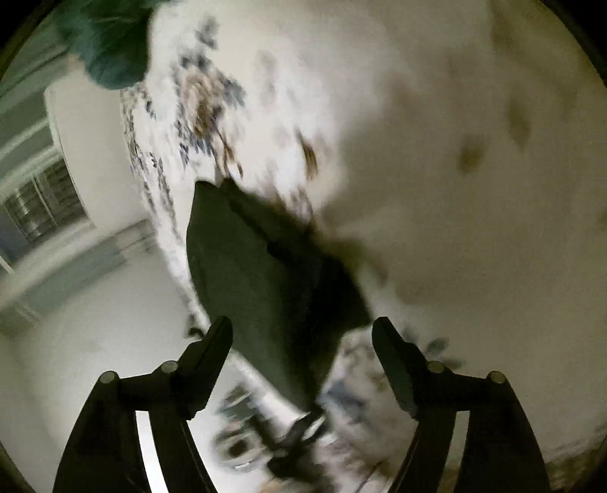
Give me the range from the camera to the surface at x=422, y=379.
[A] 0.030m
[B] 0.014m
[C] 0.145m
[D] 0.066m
D
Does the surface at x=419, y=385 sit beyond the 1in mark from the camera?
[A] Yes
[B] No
A
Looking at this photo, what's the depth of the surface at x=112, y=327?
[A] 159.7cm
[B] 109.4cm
A
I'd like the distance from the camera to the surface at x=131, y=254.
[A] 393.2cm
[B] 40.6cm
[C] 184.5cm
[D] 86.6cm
C
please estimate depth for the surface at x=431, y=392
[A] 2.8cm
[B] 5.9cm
B
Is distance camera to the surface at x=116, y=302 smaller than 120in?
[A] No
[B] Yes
B
